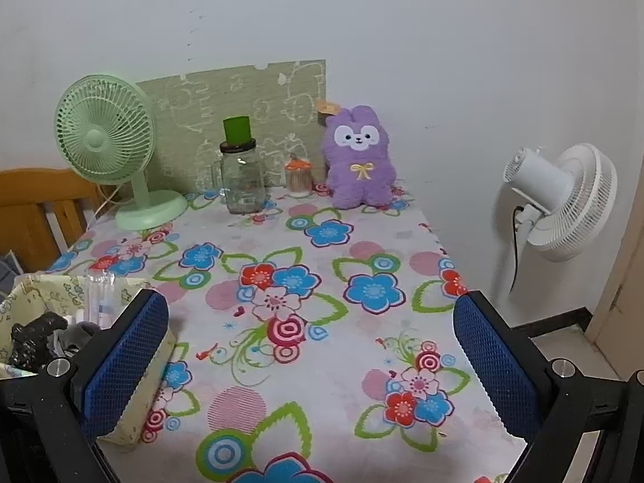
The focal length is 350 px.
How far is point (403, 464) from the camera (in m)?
0.215
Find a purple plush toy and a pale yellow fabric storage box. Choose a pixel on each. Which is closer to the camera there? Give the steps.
Purple plush toy: pixel (354, 146), depth ~ 67.2 cm
Pale yellow fabric storage box: pixel (36, 295), depth ~ 32.8 cm
Comparison: 32.8 < 67.2
Answer: pale yellow fabric storage box
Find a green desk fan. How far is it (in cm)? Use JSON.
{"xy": [102, 120], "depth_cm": 52.1}
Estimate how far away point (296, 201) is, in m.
0.725
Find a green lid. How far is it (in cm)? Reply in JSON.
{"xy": [235, 125], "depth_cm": 63.4}
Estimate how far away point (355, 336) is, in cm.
36.8
